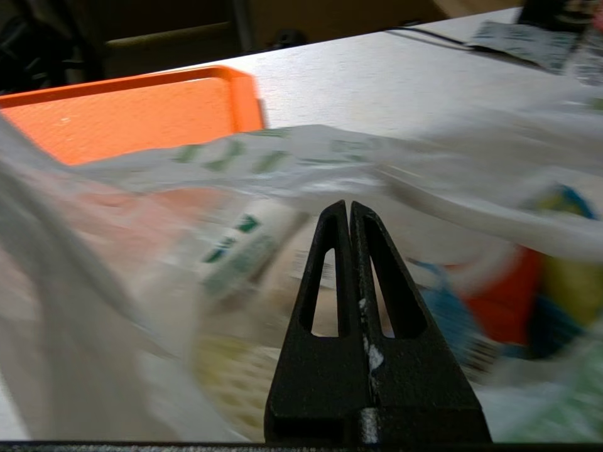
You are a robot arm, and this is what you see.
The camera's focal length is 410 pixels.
From where the picture was taken, the spot at (465, 86) is about 526 mm away.
The actual distance between the spot at (344, 59) and the spot at (350, 107) is close to 119 mm.
From the spot at (384, 81) to the spot at (416, 89) it is 46 mm.
